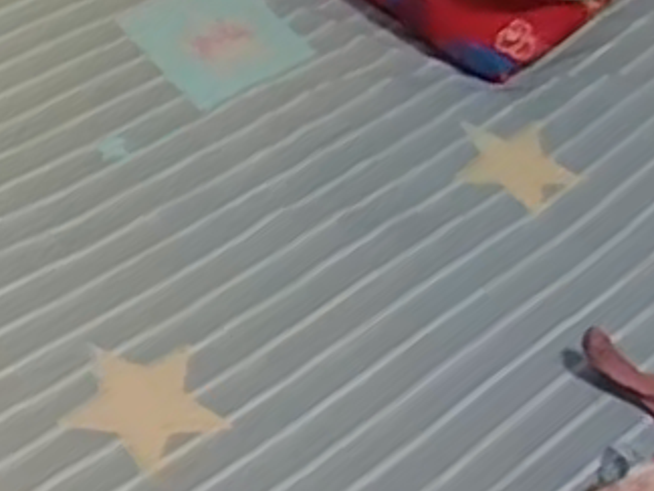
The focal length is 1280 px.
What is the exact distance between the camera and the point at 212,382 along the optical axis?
138.2cm

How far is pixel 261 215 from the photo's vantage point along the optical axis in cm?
159.5

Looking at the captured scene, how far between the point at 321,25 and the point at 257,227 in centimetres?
30.9

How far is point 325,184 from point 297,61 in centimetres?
19.7

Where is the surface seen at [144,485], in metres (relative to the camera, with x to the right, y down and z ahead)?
(-0.178, 0.231, 1.244)

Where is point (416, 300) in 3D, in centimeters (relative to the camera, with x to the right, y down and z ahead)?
(10.2, 6.2, 150.7)

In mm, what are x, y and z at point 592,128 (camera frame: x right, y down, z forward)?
(347, -156, 1714)

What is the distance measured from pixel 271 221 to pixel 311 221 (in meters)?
0.052

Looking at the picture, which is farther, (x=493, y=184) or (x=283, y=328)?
(x=493, y=184)

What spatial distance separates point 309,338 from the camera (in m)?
1.462

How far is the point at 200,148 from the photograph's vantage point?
5.191 ft

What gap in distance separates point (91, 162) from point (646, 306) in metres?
0.688

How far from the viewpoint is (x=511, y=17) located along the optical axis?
66.81 inches

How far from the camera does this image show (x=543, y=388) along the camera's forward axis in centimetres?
140.5

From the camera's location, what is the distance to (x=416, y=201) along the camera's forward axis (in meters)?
1.627

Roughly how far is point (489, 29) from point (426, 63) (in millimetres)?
93

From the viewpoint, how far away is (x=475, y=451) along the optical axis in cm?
136.3

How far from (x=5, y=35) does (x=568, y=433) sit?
856mm

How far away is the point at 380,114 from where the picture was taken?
1.653 m

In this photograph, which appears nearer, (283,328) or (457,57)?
(283,328)
